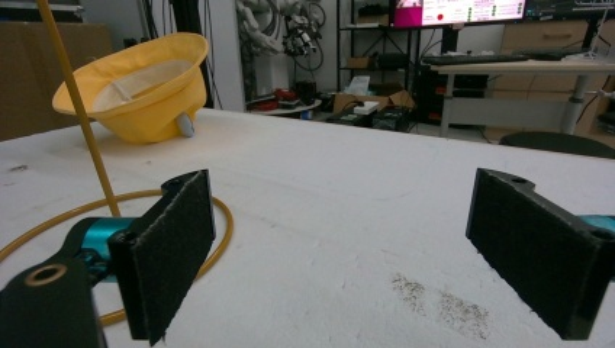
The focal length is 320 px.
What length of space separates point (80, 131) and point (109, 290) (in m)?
0.466

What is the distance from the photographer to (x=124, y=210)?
0.270m

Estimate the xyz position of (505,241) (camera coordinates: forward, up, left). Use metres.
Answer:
(0.084, -0.018, -0.053)

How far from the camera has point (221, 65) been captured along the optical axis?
219.8 centimetres

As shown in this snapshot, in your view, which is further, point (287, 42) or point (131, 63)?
point (287, 42)

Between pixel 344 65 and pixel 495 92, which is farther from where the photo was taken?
pixel 344 65

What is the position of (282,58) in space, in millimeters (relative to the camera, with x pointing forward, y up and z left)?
(3002, 1095, 237)

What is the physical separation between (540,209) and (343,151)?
31.6cm

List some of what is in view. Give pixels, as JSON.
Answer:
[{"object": "hat", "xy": [141, 87]}]

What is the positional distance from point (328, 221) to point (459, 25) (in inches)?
66.26

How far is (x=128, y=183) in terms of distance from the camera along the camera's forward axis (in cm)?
32.8

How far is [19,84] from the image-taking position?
114.5cm

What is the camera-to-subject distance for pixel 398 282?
181mm

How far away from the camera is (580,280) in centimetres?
6.1

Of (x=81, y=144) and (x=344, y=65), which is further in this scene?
(x=344, y=65)

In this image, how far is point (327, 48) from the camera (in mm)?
3264

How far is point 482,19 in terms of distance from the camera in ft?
4.910

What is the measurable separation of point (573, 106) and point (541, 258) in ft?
5.891
